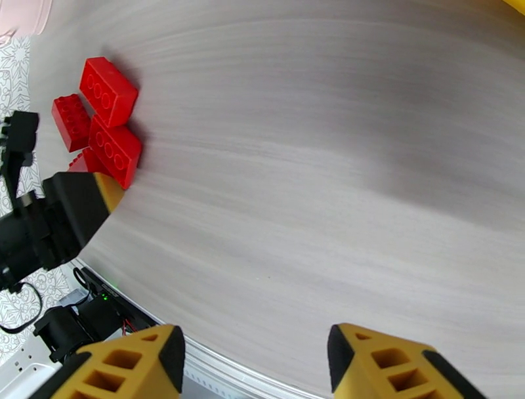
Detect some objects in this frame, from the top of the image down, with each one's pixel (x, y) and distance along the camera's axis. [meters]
red toy brick: [109, 94], 0.171 m
red toy brick: [72, 121], 0.211 m
red toy brick: [119, 149], 0.189 m
yellow object: [111, 192], 0.204 m

